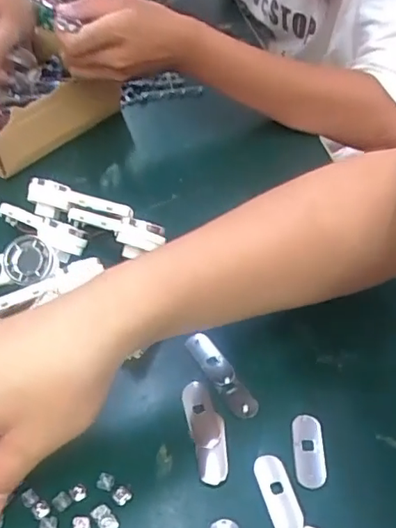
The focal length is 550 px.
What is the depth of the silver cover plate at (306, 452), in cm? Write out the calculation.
Edge pixels: (305, 414), (313, 489)
Real size ≈ 4.9 cm
Apparent size = sqrt((313 - 305)^2 + (489 - 414)^2) = 75 px
Depth = focal length * real size / apparent size = 550 * 4.9 / 75 = 35.9 cm
